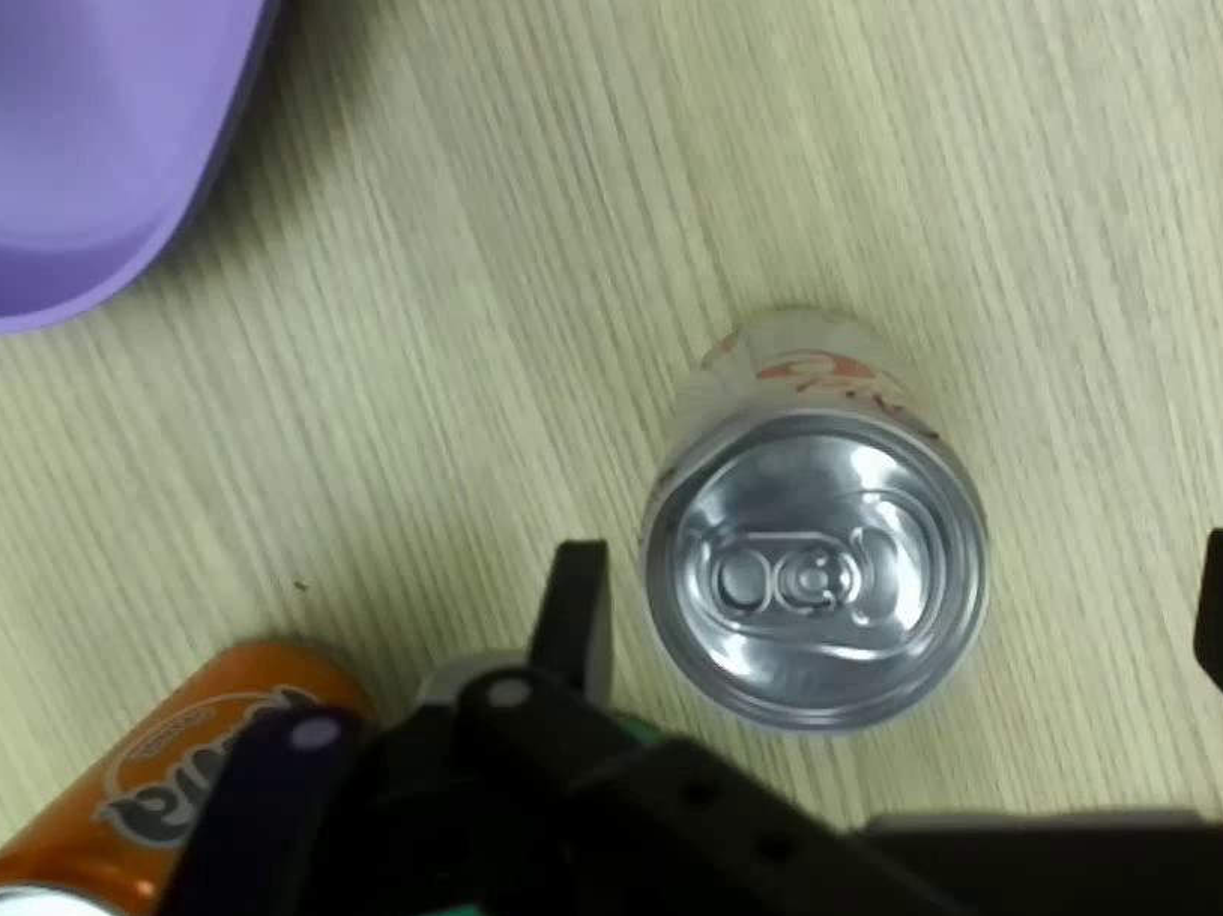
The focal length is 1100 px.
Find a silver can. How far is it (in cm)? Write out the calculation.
Position in the image: (813, 517)
Edges: (645, 520), (983, 520)
Size in the image = 983 - 645 = 338 px
True size ≈ 5.1 cm
Distance = focal length × true size / size in the image = 1100 × 5.1 / 338 = 16.6 cm
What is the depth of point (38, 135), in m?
0.264
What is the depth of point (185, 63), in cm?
25.8
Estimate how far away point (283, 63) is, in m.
0.259
